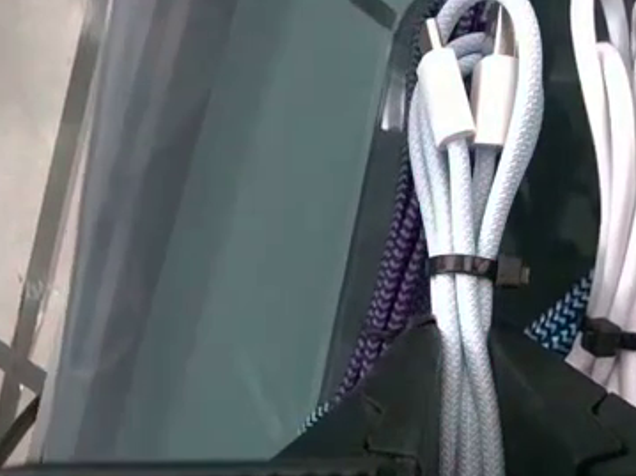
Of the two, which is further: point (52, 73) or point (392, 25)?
point (52, 73)

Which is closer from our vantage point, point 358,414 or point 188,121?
point 358,414

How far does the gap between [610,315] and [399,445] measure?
0.06 m

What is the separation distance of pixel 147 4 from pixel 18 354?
5.262ft

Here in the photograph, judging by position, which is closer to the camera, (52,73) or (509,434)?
(509,434)

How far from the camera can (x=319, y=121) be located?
0.18 metres

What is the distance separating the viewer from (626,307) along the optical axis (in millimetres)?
99

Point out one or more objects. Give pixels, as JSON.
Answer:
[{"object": "pale grey cable", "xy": [457, 344]}]

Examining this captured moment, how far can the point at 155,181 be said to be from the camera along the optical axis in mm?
202

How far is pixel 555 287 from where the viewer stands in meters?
0.14

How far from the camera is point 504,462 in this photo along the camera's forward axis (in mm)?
87

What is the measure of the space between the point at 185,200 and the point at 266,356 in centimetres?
6.1

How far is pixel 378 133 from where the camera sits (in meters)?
0.17

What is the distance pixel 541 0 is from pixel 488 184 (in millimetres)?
69

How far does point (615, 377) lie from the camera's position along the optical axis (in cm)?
10.2

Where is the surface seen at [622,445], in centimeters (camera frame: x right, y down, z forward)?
(3.2, 2.2, 5.6)

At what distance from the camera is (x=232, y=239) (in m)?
0.19

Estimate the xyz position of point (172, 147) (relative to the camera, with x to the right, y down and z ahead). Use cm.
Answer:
(-4.7, -3.0, 20.2)
